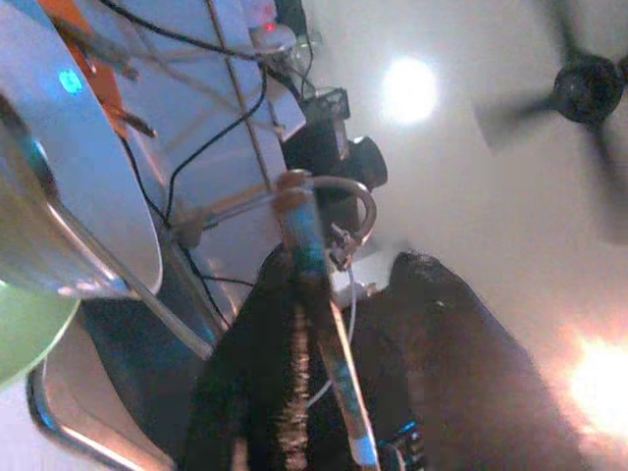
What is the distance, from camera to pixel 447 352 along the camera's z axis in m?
0.067

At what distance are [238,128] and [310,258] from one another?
22.79 inches

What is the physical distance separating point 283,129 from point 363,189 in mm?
160

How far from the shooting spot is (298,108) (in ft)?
2.008

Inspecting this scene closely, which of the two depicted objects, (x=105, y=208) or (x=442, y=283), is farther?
(x=105, y=208)

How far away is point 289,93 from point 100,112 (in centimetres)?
38.6

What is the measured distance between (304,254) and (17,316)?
16.9cm

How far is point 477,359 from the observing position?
6.4cm

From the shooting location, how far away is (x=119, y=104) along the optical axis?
0.382m

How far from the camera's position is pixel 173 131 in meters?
0.587

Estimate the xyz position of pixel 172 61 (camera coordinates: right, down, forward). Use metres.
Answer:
(-0.200, -0.237, 0.529)

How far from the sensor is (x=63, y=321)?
0.208 m

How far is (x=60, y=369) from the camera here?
0.212 meters

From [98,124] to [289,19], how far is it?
1.464 feet

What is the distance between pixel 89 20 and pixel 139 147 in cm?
16.7

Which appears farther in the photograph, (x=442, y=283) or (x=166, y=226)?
(x=166, y=226)

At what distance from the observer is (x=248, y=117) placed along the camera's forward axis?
1.979ft

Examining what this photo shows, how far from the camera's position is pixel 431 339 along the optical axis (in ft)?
0.230

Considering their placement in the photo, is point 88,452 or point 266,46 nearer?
point 88,452

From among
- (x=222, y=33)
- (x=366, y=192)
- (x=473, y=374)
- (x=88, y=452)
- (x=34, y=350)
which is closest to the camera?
(x=473, y=374)

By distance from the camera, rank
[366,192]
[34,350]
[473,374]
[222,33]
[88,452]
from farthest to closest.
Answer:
1. [366,192]
2. [222,33]
3. [88,452]
4. [34,350]
5. [473,374]

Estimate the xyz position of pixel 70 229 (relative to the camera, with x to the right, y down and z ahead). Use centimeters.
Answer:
(-8.3, -0.3, 13.0)

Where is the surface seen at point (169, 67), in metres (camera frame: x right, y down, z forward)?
(-0.206, -0.231, 0.534)
